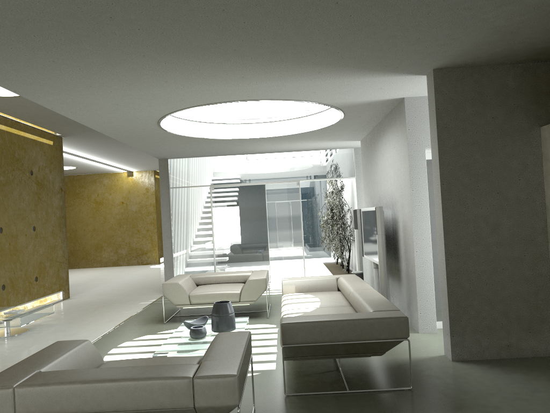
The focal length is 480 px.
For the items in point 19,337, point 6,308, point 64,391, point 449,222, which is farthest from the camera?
point 6,308

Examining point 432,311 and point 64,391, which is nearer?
point 64,391

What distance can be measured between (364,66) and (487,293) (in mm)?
2350

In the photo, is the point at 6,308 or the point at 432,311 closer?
the point at 432,311

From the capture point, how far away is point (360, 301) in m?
4.50

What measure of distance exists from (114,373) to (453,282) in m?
3.08

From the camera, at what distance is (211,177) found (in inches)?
374

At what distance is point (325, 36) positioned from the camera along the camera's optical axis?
3471mm

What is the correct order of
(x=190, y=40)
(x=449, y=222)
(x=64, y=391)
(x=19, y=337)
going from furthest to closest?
(x=19, y=337) > (x=449, y=222) > (x=190, y=40) > (x=64, y=391)

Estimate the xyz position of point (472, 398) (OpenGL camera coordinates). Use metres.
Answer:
(1.45, -1.41, -3.49)

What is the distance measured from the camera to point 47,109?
751cm

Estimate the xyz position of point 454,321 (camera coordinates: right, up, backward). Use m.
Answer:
(1.65, -1.05, -4.38)

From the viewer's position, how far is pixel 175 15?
117 inches

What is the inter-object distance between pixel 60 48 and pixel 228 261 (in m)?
6.43

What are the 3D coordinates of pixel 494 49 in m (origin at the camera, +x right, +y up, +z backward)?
(1.83, 1.31, -3.97)

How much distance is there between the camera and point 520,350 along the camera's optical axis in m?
4.36

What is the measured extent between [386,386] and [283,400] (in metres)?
0.86

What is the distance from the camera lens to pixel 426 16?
127 inches

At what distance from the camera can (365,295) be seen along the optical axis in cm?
472

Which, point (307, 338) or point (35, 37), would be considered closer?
point (35, 37)

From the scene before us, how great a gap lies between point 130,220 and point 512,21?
49.3 ft

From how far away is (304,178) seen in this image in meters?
9.46

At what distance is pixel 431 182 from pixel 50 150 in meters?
7.26
